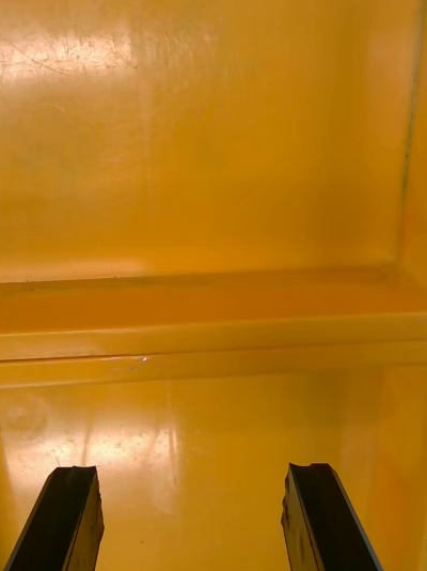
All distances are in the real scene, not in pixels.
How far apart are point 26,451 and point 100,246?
0.526ft

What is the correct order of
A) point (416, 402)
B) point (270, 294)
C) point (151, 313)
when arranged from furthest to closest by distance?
point (416, 402) > point (270, 294) > point (151, 313)

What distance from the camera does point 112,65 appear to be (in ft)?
0.724

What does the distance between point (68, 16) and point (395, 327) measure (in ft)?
0.756

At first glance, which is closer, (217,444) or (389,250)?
(389,250)

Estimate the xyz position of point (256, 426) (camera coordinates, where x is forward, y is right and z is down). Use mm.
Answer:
(298, 30, 99)

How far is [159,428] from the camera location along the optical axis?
29.3cm

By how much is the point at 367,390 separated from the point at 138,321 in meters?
0.179

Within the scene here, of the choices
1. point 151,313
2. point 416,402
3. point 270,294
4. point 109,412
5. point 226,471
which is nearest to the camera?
point 151,313

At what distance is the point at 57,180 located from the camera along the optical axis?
9.32 inches

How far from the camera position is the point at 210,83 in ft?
0.746

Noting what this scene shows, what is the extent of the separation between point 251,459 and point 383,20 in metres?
0.287

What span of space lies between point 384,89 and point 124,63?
14.5cm

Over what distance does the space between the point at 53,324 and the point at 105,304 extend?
31 millimetres

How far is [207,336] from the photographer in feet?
0.669

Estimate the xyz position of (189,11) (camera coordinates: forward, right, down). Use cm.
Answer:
(21.6, -1.3, -14.3)

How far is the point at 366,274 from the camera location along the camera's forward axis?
0.848 ft

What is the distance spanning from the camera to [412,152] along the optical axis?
246 mm

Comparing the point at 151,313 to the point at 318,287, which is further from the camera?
the point at 318,287

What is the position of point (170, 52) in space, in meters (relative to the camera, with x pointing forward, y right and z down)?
(0.221, -0.023, -0.124)

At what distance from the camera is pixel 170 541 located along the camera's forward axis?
0.326m

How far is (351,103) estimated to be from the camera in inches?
9.31

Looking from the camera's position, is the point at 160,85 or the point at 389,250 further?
the point at 389,250
